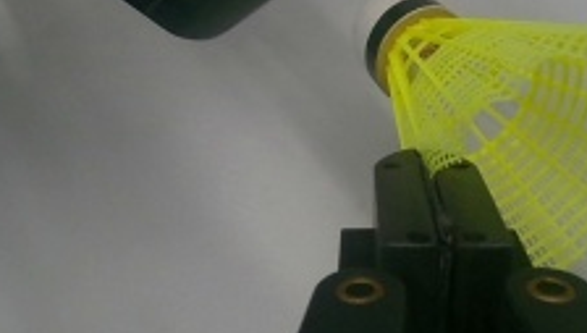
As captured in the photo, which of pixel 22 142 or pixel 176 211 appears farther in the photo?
pixel 22 142

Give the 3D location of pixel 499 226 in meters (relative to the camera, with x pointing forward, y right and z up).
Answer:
(0.079, 0.030, -0.009)

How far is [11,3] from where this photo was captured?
283 mm

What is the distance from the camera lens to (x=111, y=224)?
0.684 feet

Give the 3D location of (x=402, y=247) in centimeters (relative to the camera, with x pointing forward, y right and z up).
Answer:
(7.5, 1.5, -1.1)

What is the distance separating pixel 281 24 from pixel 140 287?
11.0 centimetres

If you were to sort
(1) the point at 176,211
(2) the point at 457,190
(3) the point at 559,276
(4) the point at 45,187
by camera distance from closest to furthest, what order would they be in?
(3) the point at 559,276 < (2) the point at 457,190 < (1) the point at 176,211 < (4) the point at 45,187

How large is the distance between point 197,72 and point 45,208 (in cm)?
7.4

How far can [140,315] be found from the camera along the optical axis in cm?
18.9

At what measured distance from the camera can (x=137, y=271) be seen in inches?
7.73

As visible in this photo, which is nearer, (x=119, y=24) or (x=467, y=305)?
(x=467, y=305)

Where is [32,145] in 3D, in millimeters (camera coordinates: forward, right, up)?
(238, -100, 8)

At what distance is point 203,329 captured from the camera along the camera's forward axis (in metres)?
0.179

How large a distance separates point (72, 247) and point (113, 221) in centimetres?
1.7

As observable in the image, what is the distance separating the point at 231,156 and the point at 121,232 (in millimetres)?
45

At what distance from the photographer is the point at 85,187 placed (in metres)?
0.220

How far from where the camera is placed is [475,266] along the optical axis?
2.94 inches

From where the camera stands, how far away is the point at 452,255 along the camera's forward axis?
76 mm

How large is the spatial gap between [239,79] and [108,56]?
63mm

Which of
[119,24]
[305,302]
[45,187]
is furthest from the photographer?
[119,24]

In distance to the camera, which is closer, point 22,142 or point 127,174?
point 127,174

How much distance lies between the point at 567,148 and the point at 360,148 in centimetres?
6.8

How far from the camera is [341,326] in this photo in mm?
64
